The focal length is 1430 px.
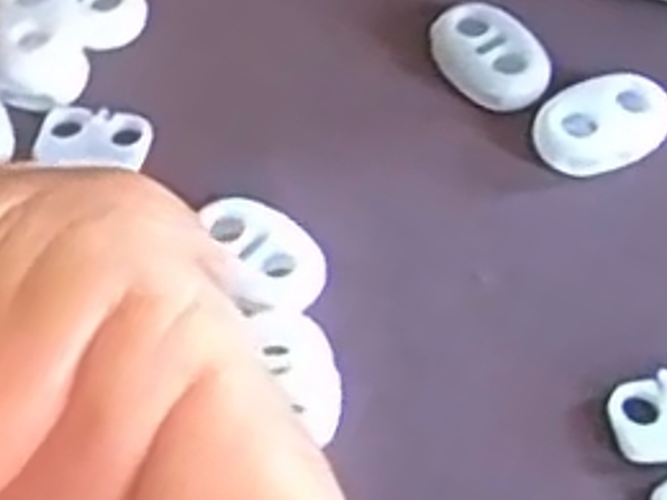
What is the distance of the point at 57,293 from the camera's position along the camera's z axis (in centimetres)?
13.1

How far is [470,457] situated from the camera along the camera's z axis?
0.654 feet

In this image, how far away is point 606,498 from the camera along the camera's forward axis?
0.195m

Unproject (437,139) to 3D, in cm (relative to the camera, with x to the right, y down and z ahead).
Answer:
(1.7, -1.8, 23.4)

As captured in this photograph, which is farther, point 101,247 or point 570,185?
point 570,185

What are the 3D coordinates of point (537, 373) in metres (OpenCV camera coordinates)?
(0.029, 0.018, 0.206)

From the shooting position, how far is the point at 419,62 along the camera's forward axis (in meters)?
0.242

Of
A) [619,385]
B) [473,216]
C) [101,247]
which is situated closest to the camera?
[101,247]

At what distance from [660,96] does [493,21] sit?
3.0 centimetres

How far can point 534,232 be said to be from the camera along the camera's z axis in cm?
22.2

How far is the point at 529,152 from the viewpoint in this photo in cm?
22.9

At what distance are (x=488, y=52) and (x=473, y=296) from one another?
1.73 inches

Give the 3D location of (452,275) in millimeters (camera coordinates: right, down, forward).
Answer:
(18, 4, 218)

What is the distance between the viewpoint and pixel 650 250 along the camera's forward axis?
0.716ft

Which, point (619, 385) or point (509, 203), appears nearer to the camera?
point (619, 385)

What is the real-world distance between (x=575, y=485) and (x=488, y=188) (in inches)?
2.08

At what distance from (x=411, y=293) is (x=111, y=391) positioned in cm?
9.3

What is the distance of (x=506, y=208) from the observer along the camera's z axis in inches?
8.88

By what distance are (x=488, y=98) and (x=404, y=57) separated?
19 mm

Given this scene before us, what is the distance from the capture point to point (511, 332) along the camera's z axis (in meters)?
0.211

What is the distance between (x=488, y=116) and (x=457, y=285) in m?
0.033

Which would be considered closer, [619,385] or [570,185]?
[619,385]

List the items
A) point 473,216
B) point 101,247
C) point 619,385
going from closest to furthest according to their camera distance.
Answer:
point 101,247
point 619,385
point 473,216
